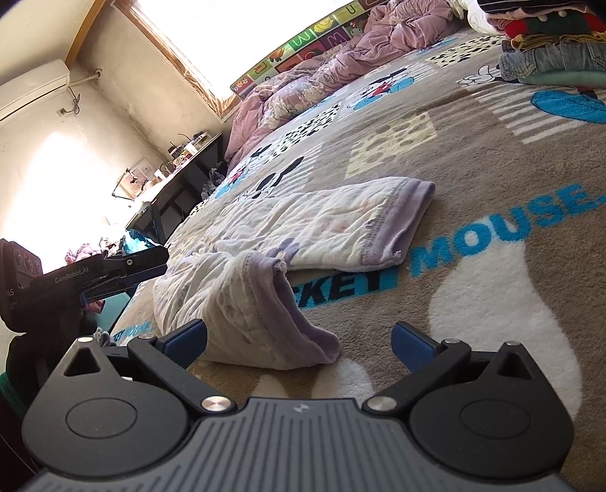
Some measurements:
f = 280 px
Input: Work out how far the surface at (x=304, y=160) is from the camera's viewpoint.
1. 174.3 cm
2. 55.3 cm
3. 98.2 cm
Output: 2
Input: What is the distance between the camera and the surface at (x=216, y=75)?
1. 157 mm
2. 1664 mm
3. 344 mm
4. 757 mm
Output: 2
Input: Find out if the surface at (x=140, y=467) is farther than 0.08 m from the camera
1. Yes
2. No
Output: 2
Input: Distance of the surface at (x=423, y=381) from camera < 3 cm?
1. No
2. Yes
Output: 1
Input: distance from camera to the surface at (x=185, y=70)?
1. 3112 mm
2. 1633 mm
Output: 2
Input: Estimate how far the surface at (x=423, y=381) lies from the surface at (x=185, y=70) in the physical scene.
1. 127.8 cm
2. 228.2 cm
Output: 2
